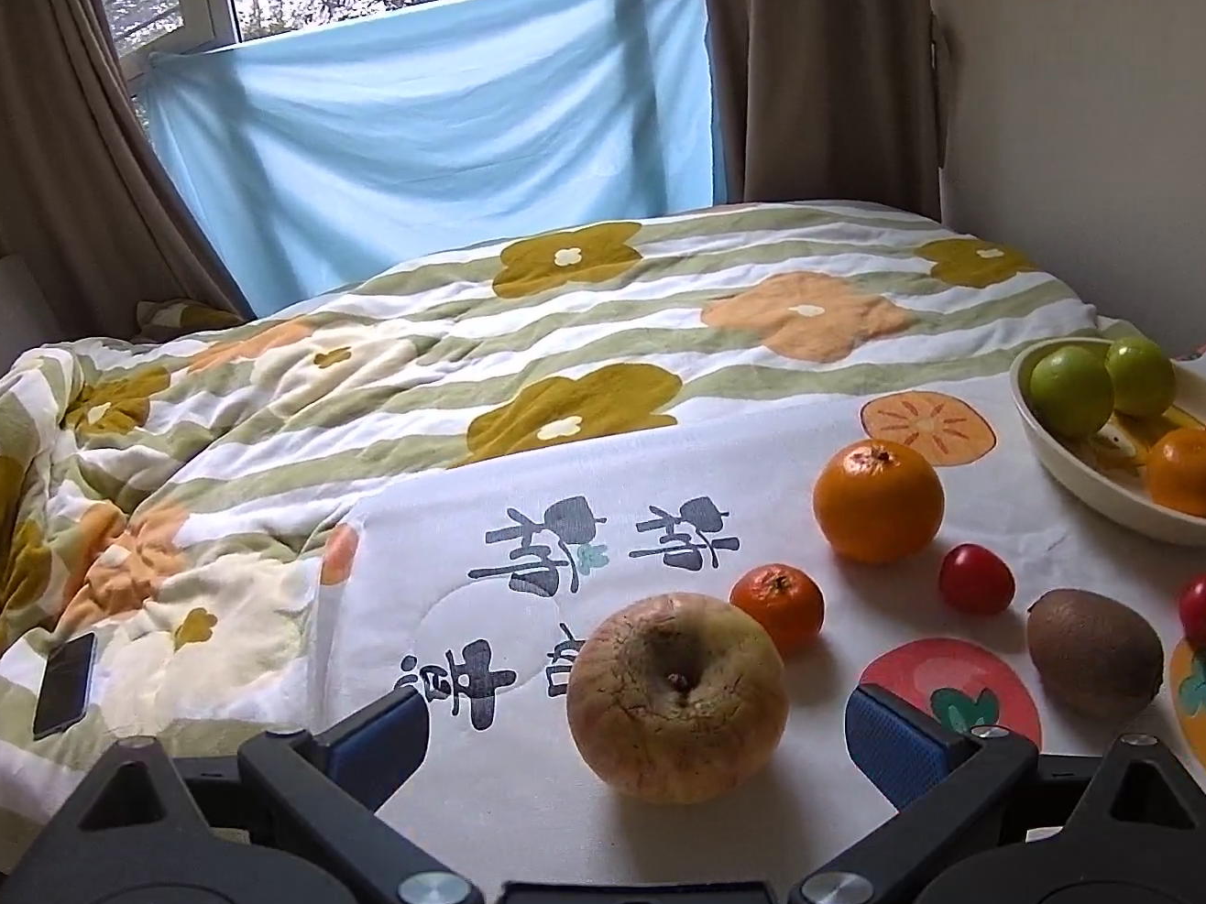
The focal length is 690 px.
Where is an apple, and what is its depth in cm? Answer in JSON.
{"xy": [676, 697], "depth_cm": 20.3}
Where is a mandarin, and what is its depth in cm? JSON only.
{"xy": [779, 605], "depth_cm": 26.2}
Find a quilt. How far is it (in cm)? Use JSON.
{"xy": [374, 381], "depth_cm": 91.4}
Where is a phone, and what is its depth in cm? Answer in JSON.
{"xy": [67, 683], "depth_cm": 53.4}
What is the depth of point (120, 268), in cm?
119.9
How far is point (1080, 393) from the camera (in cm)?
32.6
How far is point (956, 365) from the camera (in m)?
0.778
